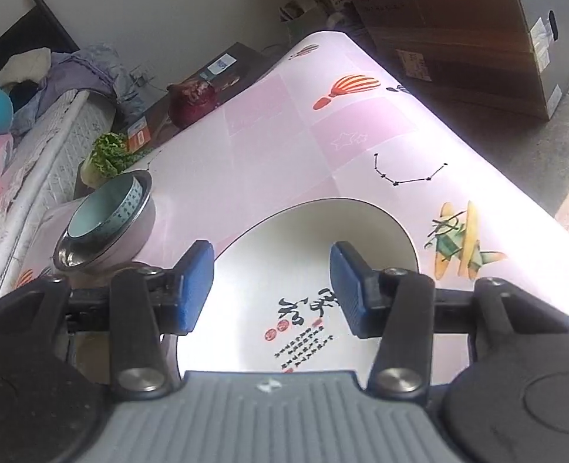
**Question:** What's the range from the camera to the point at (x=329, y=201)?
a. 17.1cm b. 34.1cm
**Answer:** b.

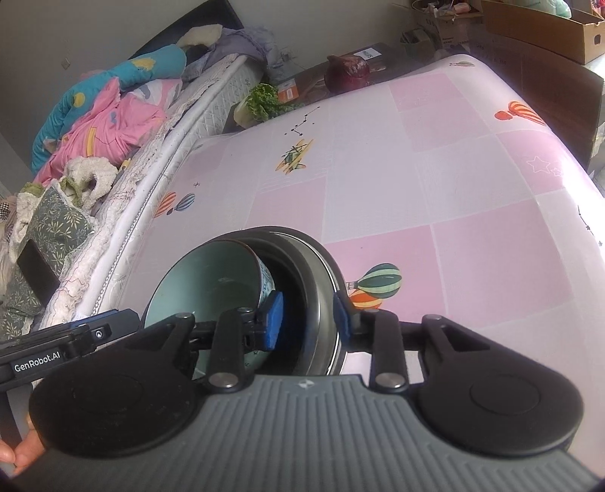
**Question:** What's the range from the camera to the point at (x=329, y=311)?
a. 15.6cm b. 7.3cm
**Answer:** a.

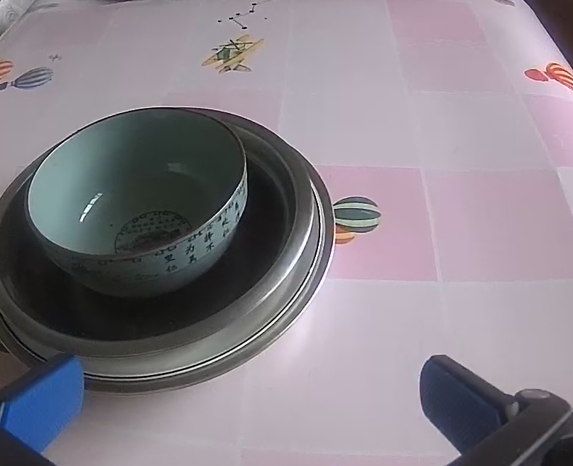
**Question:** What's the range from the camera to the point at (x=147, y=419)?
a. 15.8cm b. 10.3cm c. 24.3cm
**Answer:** c.

